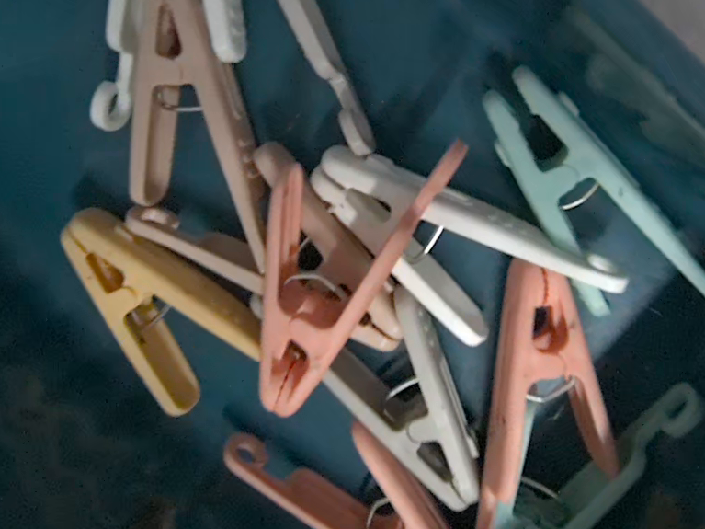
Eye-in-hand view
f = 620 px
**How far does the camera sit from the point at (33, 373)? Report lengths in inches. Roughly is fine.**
Estimated at 7 in.

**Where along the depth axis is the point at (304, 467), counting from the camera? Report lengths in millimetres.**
Maybe 189 mm.

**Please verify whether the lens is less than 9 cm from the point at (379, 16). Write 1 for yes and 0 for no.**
0

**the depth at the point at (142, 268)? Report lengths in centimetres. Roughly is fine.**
Looks like 17 cm.

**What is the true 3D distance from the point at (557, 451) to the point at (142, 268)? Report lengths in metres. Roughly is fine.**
Looks like 0.12 m.

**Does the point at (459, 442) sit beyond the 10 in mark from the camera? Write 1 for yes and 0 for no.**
0

